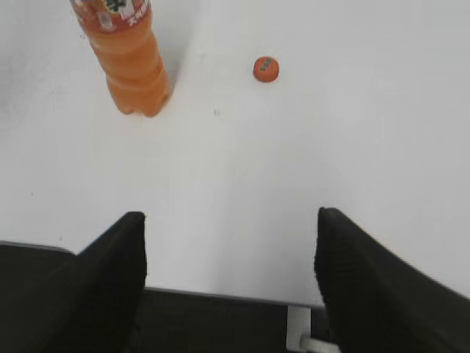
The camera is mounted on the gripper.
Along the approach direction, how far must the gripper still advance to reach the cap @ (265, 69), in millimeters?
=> 308 mm
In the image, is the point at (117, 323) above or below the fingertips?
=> below
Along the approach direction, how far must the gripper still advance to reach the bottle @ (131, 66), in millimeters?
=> 224 mm
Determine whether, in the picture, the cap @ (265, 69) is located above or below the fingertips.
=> above
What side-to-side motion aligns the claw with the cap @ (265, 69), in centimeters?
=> 4.2 cm right
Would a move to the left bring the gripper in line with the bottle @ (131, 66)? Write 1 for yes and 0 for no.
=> 1
